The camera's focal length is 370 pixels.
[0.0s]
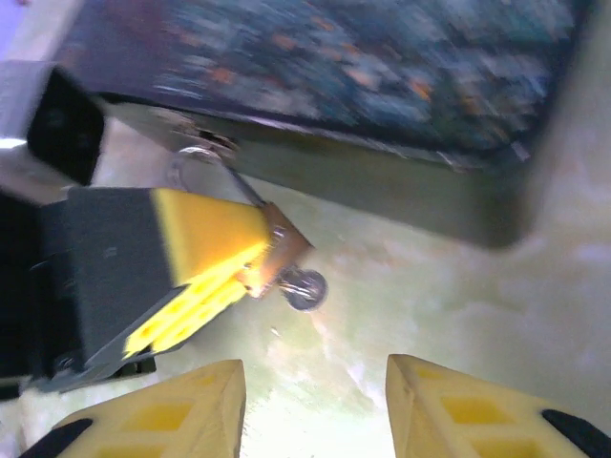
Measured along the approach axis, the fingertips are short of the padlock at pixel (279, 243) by 2.1 in.
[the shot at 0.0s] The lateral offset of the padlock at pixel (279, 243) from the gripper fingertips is 0.5 in left.
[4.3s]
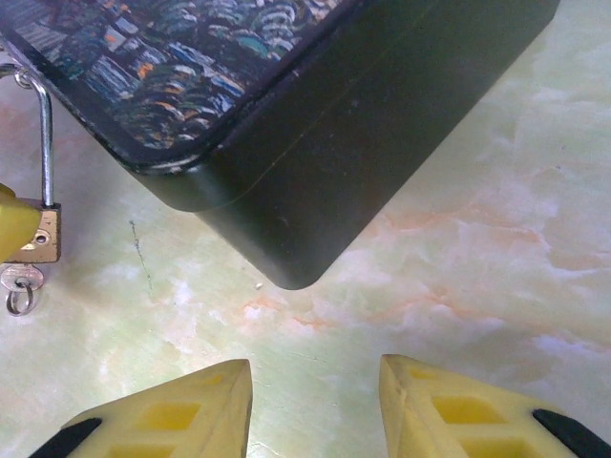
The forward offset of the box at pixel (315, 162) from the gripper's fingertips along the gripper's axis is 0.9 in.
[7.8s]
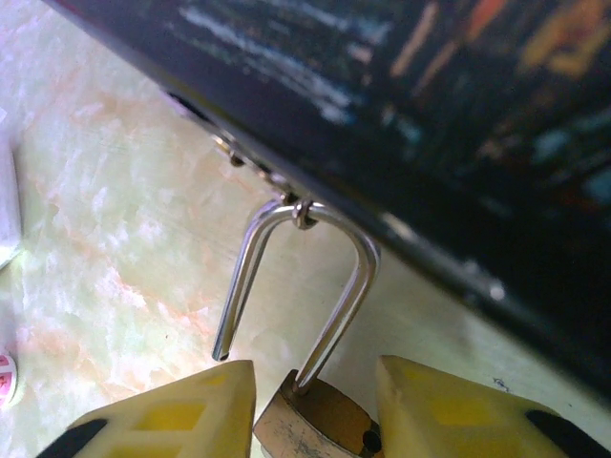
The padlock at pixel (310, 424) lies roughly 0.4 in from the fingertips.
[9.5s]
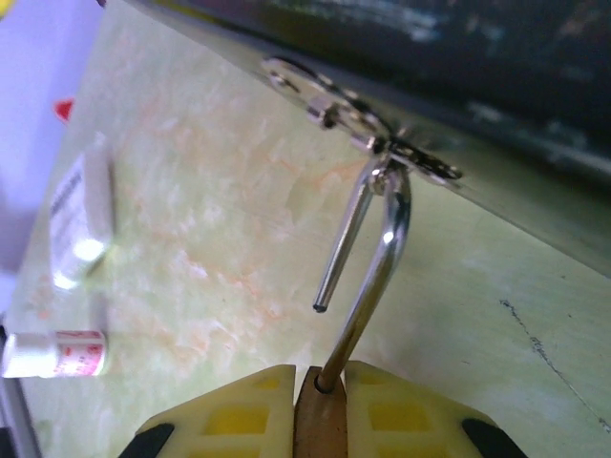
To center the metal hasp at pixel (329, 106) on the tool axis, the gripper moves 0.1 in right and 2.6 in up.
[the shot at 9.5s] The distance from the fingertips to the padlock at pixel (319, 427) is 0.8 in.
